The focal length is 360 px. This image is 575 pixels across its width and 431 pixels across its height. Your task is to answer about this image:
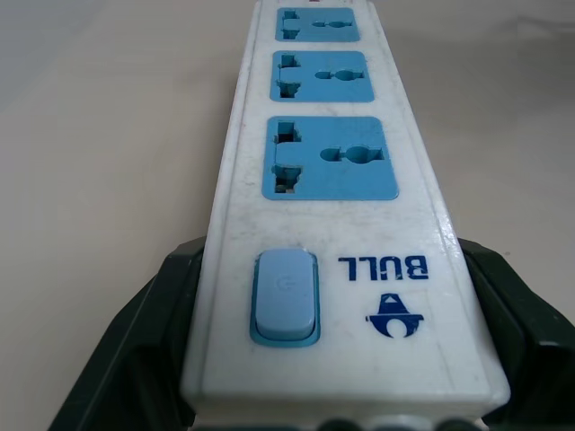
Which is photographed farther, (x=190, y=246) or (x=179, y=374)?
(x=190, y=246)

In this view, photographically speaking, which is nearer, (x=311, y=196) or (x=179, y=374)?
(x=179, y=374)

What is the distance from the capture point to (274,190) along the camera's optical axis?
8.4cm

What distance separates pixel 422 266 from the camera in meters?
0.071

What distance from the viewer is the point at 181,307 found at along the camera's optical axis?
0.215 ft

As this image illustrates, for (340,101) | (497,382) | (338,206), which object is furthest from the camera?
(340,101)

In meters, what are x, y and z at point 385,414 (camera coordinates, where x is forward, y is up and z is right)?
(0.063, -0.035, 0.017)

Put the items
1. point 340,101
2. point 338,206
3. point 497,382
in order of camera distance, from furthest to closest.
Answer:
point 340,101 > point 338,206 > point 497,382

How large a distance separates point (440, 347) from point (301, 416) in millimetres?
28

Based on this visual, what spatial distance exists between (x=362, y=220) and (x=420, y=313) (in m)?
0.023

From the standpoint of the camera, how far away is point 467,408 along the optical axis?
62mm

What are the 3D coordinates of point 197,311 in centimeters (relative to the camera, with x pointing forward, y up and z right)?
(6.7, -1.8, -1.7)

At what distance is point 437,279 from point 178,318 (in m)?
0.049

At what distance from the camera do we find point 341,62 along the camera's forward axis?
0.396ft

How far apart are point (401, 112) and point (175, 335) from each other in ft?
0.275

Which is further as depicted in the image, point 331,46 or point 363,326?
point 331,46

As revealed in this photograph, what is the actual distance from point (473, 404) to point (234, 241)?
0.054 meters

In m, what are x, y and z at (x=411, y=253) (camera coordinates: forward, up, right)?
(0.073, -0.008, 0.025)

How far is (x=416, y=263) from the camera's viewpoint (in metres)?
0.071

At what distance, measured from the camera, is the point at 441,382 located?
0.203 feet

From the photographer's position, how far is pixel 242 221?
78 mm

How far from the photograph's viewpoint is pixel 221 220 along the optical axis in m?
0.078
